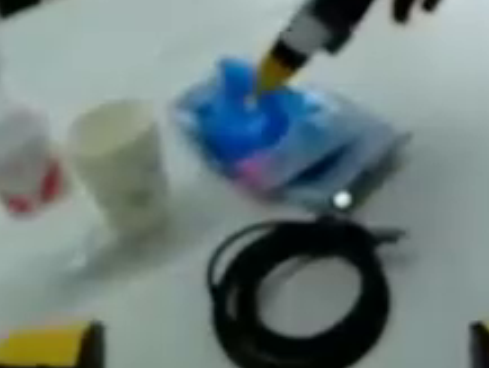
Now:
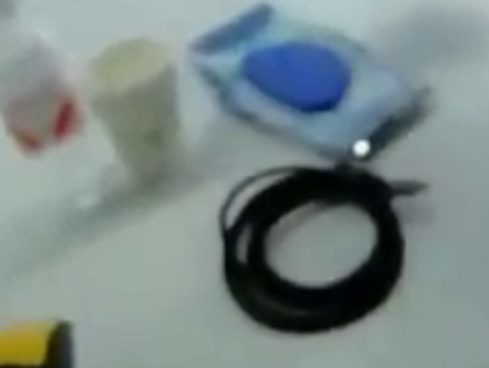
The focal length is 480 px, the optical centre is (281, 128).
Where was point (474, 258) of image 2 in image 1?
[458, 300]
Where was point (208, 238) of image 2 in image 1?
[196, 295]
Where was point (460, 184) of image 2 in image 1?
[441, 228]
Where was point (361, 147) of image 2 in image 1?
[342, 199]
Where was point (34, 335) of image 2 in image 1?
on the gripper
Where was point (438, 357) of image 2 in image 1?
out of view
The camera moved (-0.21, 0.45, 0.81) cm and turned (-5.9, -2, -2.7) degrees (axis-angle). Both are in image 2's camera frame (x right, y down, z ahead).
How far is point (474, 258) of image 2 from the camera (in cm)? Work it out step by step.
Same point in image 1: (458, 300)
Lens distortion: too large to triangulate
Estimated depth ≈ 25.4 cm
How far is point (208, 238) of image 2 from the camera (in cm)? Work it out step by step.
Same point in image 1: (196, 295)
Lens distortion: too large to triangulate
Estimated depth ≈ 29.3 cm
